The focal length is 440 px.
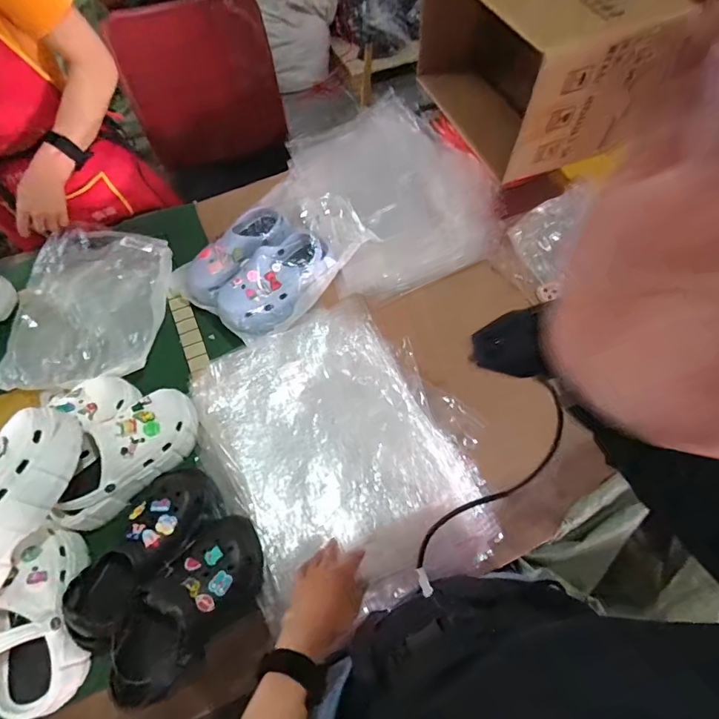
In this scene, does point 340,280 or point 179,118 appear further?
point 179,118

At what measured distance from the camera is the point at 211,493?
70.7 cm

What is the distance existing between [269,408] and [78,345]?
390 mm

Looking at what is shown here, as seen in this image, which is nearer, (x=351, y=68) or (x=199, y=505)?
(x=199, y=505)

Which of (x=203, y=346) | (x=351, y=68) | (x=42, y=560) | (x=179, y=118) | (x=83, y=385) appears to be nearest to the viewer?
(x=42, y=560)

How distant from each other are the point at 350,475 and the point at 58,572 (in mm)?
423

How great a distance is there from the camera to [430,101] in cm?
93.9

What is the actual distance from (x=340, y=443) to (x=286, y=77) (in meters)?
2.00

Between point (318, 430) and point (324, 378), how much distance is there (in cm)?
8.9

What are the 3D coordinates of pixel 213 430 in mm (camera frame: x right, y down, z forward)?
(-232, 112, 699)

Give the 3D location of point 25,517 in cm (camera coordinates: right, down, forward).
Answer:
(-41.5, 19.6, 54.7)

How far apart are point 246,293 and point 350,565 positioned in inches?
19.49

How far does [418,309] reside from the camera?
968 millimetres

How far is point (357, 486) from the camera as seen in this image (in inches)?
26.23

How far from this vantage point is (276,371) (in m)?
0.74

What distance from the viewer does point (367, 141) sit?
972mm

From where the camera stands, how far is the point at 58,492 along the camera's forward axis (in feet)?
1.86

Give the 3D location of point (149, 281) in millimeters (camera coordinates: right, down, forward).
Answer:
(-406, -151, 850)

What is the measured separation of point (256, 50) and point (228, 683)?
1403 millimetres

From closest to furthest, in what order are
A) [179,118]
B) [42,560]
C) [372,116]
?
[42,560] → [372,116] → [179,118]

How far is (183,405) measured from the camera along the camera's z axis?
71.4cm

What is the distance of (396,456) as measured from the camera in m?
0.67

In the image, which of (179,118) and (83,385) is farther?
(179,118)
